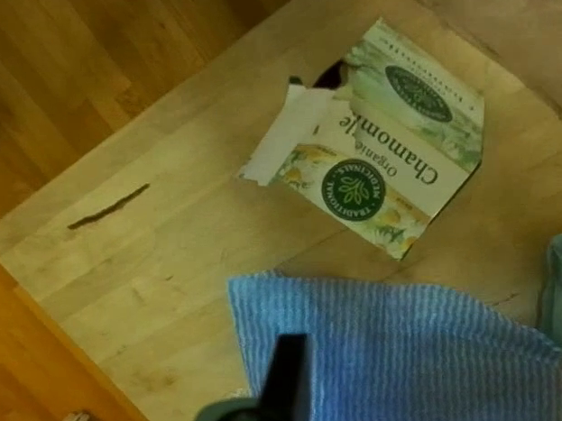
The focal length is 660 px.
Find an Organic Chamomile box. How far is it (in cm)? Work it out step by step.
Location: (373, 144)
Edges: (290, 86), (463, 183)
Size in pixels = √((463 − 290)² + (183 − 86)²) = 198 px
Real size ≈ 9.1 cm
Distance from the camera = focal length × real size / size in pixels = 660 × 9.1 / 198 = 30.3 cm
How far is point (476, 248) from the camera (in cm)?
45.0
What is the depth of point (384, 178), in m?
0.319
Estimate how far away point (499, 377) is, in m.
0.478
